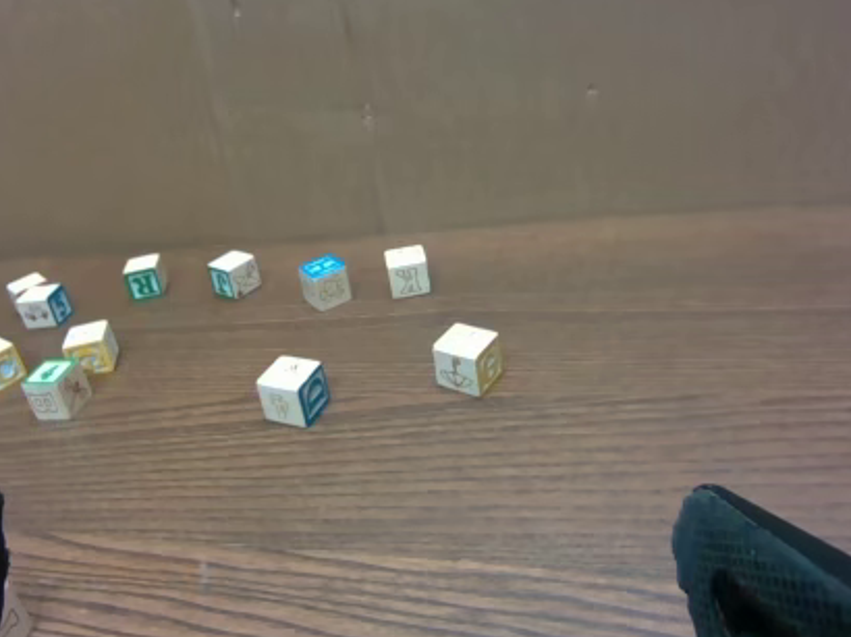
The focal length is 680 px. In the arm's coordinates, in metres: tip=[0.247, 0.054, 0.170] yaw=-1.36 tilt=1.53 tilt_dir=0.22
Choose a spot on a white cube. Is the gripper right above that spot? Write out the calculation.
White cube: at (470, 357)
Spot straight below the gripper: below the picture
Offset right in the picture ≈ 0.038 m
Offset up in the picture ≈ 0.261 m
Picture right, in the arm's axes = (cos(yaw), sin(yaw)) = (cos(-1.36), sin(-1.36)) = (0.209, -0.978)
Picture up, in the arm's axes = (-sin(yaw), cos(yaw)) = (0.978, 0.209)
Move = offset right · picture right + offset up · picture up = 0.038 · (0.209, -0.978) + 0.261 · (0.978, 0.209) = (0.263, 0.017) m
Target = tip + move = (0.247, 0.054) + (0.263, 0.017) = (0.510, 0.071) m
Distance to move = √(0.263² + 0.017²) = 0.264 m
Lined up (within 0.02 m)? 0.264 ≥ 0.02, so no
